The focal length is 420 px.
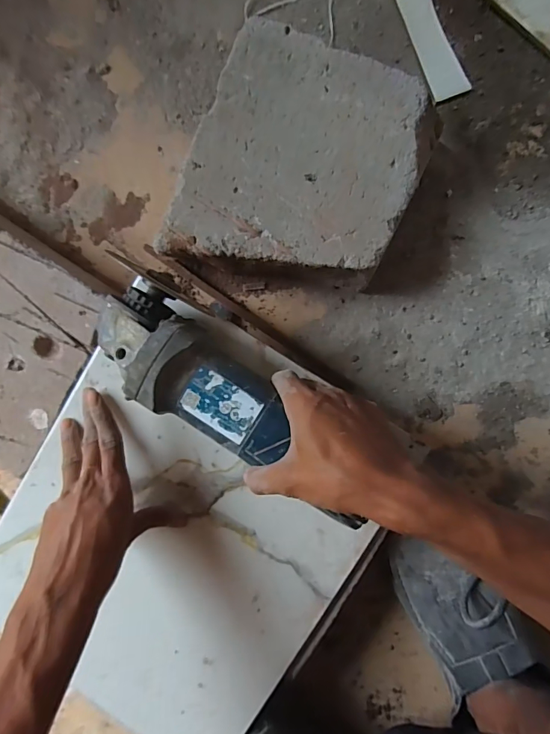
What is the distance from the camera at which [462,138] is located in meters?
0.424

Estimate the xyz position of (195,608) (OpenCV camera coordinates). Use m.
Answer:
(-0.072, 0.221, 0.387)

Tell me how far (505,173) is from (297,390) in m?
0.323

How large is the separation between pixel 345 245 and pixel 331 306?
0.290 ft

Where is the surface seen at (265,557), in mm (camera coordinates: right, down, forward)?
(-8, 170, 378)

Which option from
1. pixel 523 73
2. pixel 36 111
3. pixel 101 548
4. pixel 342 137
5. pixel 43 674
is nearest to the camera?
pixel 43 674

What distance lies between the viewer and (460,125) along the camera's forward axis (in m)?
0.425

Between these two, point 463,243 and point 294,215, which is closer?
point 294,215

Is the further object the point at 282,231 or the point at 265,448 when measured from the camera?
the point at 282,231

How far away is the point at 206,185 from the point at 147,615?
39.5 centimetres

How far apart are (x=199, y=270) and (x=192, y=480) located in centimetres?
22.0

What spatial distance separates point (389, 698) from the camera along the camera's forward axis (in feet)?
1.471

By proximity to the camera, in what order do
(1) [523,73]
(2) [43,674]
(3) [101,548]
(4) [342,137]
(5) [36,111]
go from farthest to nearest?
(5) [36,111], (1) [523,73], (4) [342,137], (3) [101,548], (2) [43,674]

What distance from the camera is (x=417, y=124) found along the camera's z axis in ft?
1.172

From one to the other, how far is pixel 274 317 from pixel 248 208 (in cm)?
12.0

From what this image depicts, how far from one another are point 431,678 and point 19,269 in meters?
0.585

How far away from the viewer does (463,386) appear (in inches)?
17.06

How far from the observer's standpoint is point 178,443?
38.6 cm

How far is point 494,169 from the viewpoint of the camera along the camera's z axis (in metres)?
0.422

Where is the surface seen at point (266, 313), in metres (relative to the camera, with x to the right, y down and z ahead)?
(-0.009, -0.057, 0.457)

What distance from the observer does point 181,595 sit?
38.8 cm

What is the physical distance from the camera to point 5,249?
15.90 inches
